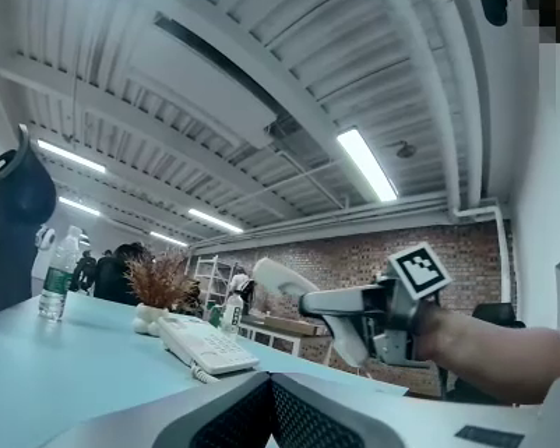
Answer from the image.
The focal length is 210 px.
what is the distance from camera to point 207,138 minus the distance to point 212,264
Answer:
-1.96 m
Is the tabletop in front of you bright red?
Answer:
No, it's light blue.
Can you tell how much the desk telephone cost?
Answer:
No, I can't tell the telephone's price from a photo.
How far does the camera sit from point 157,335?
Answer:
0.44 m
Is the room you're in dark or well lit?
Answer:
It is well lit, with bright strip lights on the ceiling.
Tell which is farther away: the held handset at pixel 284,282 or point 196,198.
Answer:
point 196,198
